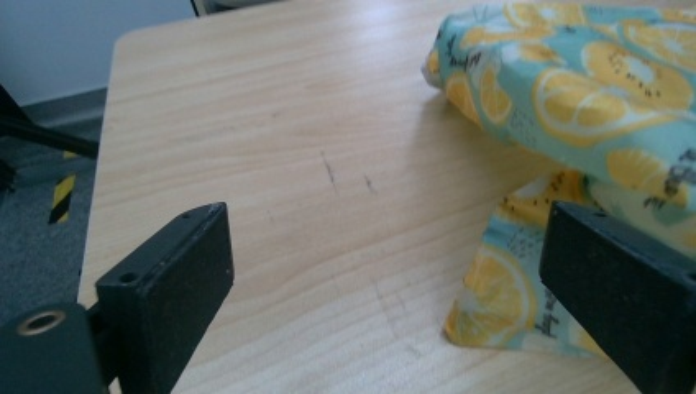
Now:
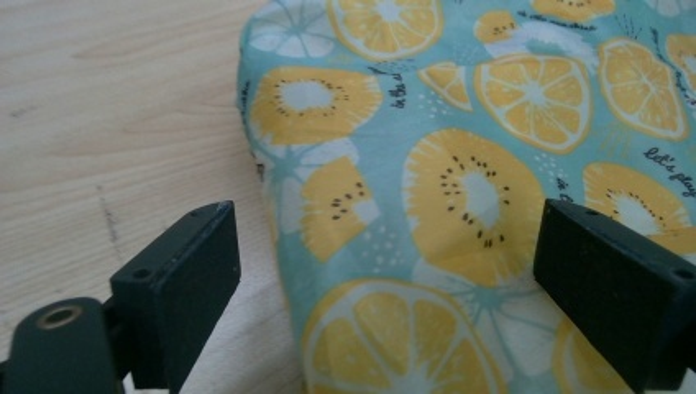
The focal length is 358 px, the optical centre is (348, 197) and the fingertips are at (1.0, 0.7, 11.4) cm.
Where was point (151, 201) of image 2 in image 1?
[355, 161]
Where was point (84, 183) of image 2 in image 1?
[314, 149]
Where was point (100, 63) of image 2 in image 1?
[323, 87]
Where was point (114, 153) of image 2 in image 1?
[332, 134]
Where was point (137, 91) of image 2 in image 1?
[345, 100]
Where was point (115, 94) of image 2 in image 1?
[332, 103]
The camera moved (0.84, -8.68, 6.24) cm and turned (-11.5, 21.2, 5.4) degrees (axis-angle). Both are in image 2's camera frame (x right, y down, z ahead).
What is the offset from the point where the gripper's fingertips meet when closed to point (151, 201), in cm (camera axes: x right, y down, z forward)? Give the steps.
Match in image 1: (355, 161)
Lens distortion: small
Corrected for the turn = (355, 161) rotated by (11.5, -21.2, -5.4) degrees = (206, 86)
Parallax in y = 86 − 201 = -115 px
Pixels from centre = 86 − 197 = -111 px
Depth = (focal length × move down − pixels from centre × move ahead) ÷ parallax = (358 × (-8.68) − (-111) × 6.24) ÷ (-115) = (-3107.44 − (-692.64)) ÷ (-115) = -2414.8 ÷ (-115) = 21.0 cm
Right of the camera = (x − centre x) × depth ÷ focal length = (151 − 348) × 21.0 ÷ 358 = -11.6 cm
Down from the camera = (y − centre y) × depth ÷ focal length = (201 − 197) × 21.0 ÷ 358 = 0.2 cm
Offset = (right, down, depth) − fingertips = (-11.6, 0.2, 21.0) − (1.0, 0.7, 11.4) = (-12.6, -0.5, 9.6) cm
Between the fingers? no
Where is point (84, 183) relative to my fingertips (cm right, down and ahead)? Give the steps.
Match in image 1: (314, 149)
Lens distortion: small
Corrected for the turn = (314, 149) rotated by (11.5, -21.2, -5.4) degrees = (153, 72)
Parallax in y = 72 − 183 = -111 px
Pixels from centre = 72 − 197 = -125 px
Depth = (focal length × move down − pixels from centre × move ahead) ÷ parallax = (358 × (-8.68) − (-125) × 6.24) ÷ (-111) = (-3107.44 − (-780)) ÷ (-111) = -2327.44 ÷ (-111) = 21.0 cm
Right of the camera ≈ -15.7 cm
Down from the camera ≈ -0.8 cm
Offset = (right, down, depth) − fingertips = (-15.7, -0.8, 21.0) − (1.0, 0.7, 11.4) = (-16.7, -1.5, 9.6) cm
Between the fingers? no
